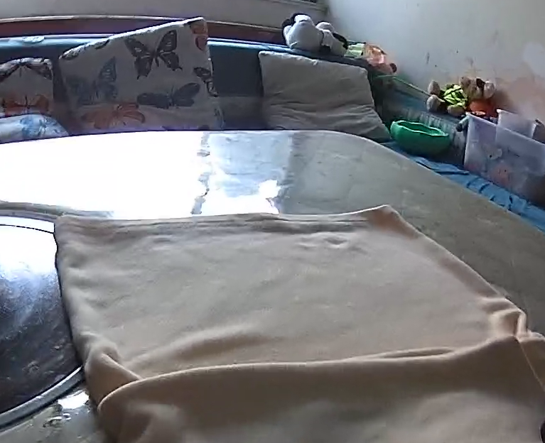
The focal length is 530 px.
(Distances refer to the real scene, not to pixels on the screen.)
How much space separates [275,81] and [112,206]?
1.99 m

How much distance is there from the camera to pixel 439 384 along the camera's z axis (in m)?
0.23

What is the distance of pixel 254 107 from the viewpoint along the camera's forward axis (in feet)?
7.60

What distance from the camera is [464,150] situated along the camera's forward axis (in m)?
2.17

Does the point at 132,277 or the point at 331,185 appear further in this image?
the point at 331,185

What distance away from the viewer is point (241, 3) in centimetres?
289.7

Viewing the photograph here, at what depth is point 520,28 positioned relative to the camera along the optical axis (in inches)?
82.25

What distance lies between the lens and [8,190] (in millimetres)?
415

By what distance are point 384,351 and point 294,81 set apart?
215.2 centimetres

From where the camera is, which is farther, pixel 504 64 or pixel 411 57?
pixel 411 57

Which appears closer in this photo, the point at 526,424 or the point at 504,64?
the point at 526,424

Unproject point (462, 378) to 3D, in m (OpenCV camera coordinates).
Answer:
(0.096, 0.072, 0.241)

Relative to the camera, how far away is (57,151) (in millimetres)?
535

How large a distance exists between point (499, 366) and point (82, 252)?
253 mm

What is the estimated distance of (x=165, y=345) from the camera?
242 millimetres

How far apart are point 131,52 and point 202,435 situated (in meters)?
1.93

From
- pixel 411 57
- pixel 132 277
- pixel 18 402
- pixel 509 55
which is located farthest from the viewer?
pixel 411 57

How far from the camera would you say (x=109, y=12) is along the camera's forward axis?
2523 mm

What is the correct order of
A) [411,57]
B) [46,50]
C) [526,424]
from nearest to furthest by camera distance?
[526,424] → [46,50] → [411,57]

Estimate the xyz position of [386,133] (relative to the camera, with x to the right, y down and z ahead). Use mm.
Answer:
(516, -407, 2322)

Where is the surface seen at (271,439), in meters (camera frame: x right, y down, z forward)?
(0.001, 0.080, 0.182)

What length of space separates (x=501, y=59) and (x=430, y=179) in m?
1.92
